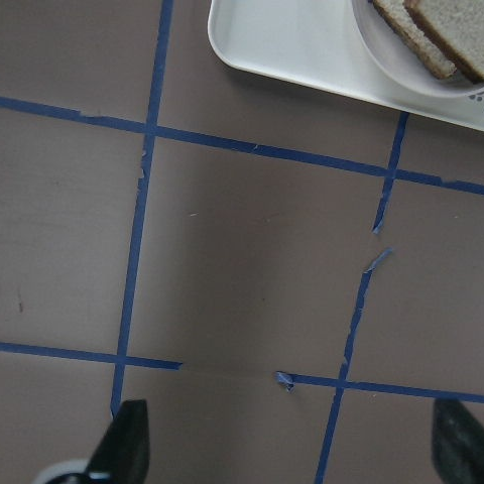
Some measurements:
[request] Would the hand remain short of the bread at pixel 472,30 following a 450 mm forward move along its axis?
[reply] nope
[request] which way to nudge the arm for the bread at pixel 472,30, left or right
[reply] From what I can see, right.
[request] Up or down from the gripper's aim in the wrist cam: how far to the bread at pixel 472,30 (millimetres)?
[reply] 215 mm up in the tool frame.
